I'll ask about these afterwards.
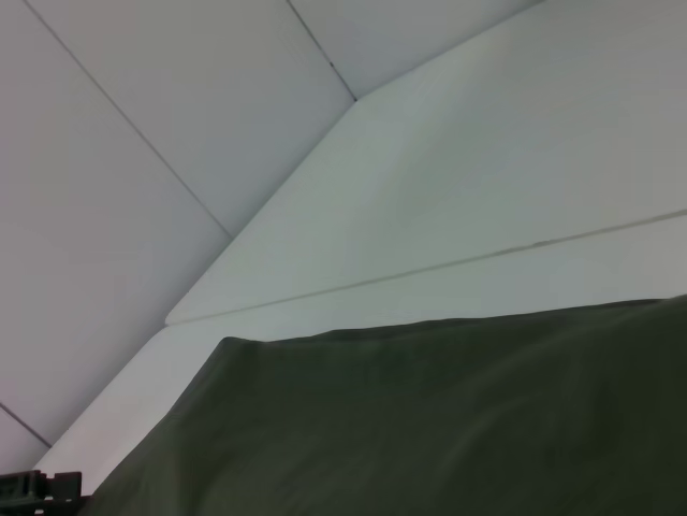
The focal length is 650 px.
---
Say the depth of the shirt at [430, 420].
around 0.376 m
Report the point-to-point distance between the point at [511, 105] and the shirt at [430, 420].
around 0.446 m
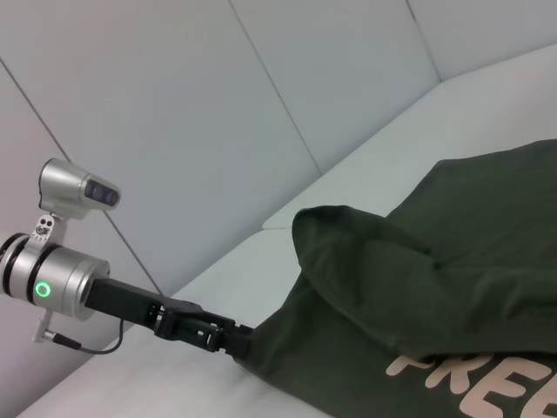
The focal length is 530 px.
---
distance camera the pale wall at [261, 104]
around 0.975 m
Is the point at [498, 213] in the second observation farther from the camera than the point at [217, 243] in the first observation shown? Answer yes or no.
no
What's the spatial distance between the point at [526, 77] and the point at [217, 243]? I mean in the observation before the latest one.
around 0.519 m
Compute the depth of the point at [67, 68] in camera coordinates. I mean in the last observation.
around 0.795 m
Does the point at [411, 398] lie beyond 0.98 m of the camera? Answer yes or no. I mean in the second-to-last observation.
no
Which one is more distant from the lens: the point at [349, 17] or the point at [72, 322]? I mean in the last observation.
the point at [349, 17]
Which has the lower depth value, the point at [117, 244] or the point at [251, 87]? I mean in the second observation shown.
the point at [117, 244]
